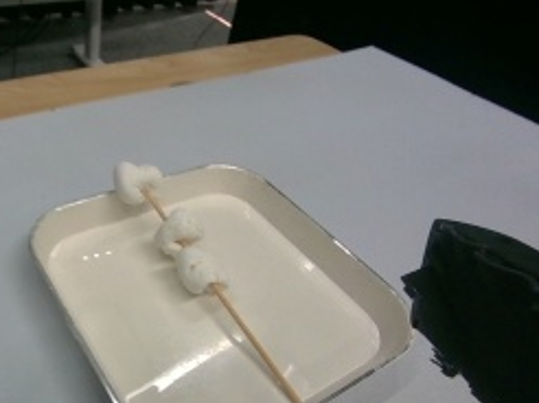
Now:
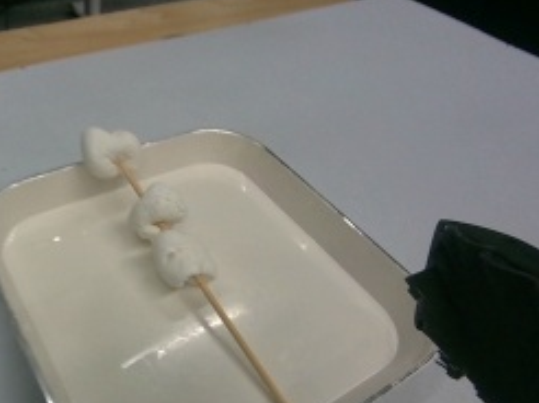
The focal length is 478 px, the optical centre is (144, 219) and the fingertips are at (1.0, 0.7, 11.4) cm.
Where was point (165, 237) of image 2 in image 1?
[187, 252]
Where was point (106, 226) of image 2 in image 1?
[134, 244]
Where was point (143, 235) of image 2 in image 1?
[167, 251]
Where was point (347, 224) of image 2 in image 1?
[336, 245]
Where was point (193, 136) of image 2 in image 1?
[205, 171]
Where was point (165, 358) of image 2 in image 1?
[188, 351]
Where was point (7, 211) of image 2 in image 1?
[53, 230]
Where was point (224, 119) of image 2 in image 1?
[230, 157]
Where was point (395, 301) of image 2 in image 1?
[378, 308]
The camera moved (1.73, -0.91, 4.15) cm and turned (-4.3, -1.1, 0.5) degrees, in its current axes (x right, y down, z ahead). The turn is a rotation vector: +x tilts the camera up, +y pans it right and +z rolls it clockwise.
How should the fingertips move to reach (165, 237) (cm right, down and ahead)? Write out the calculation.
Match in image 1: (187, 252)
Lens distortion: small
Corrected for the turn = (187, 252) rotated by (4.3, 1.1, -0.5) degrees = (196, 216)
Parallax in x = 196 - 165 = 31 px
Pixels from centre = 196 - 144 = 52 px
Depth = (focal length * move right - pixels from centre * move ahead) / parallax = (478 * 1.73 - 52 * 4.15) / 31 = (826.94 - 215.8) / 31 = 611.14 / 31 = 19.7 cm
Right of the camera = (x - centre x) * depth / focal length = (165 - 144) * 19.7 / 478 = 0.9 cm
Down from the camera = (y - centre y) * depth / focal length = (237 - 219) * 19.7 / 478 = 0.7 cm
From the fingertips = (right, down, depth) - fingertips = (0.9, 0.7, 19.7) - (1.0, 0.7, 11.4) = (-0.1, 0.0, 8.3) cm
Is that point where the fingertips would close? no
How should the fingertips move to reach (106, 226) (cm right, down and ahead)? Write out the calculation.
Match in image 1: (134, 244)
Lens distortion: small
Corrected for the turn = (134, 244) rotated by (4.3, 1.1, -0.5) degrees = (143, 208)
Parallax in x = 143 - 106 = 37 px
Pixels from centre = 143 - 144 = -1 px
Depth = (focal length * move right - pixels from centre * move ahead) / parallax = (478 * 1.73 - (-1) * 4.15) / 37 = (826.94 - (-4.15)) / 37 = 831.09 / 37 = 22.5 cm
Right of the camera = (x - centre x) * depth / focal length = (106 - 144) * 22.5 / 478 = -1.8 cm
Down from the camera = (y - centre y) * depth / focal length = (226 - 219) * 22.5 / 478 = 0.3 cm
From the fingertips = (right, down, depth) - fingertips = (-1.8, 0.3, 22.5) - (1.0, 0.7, 11.4) = (-2.8, -0.4, 11.1) cm
Is that point where the fingertips would close? no
